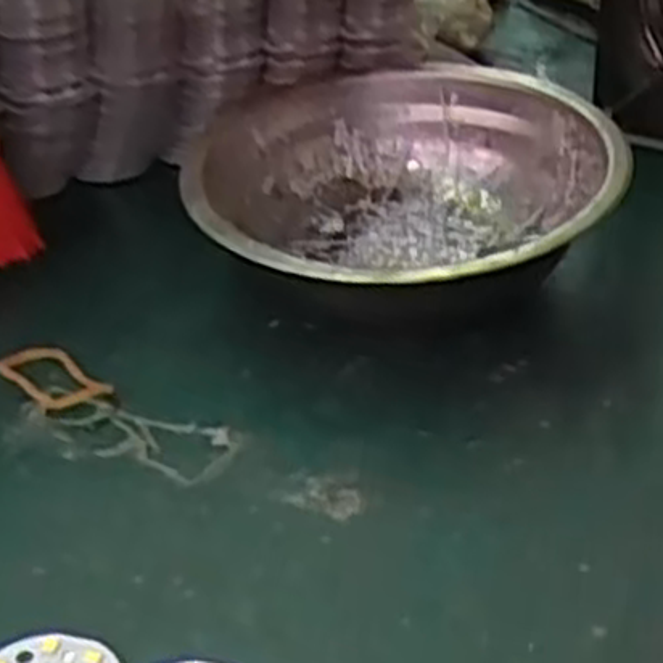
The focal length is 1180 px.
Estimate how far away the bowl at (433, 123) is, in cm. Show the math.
Opposite edges: (187, 215), (631, 146)
Actual size: about 13.6 cm
Apparent size = sqrt((631 - 187)^2 + (215 - 146)^2) = 449 px
Depth = focal length * actual size / apparent size = 1180 * 13.6 / 449 = 35.7 cm
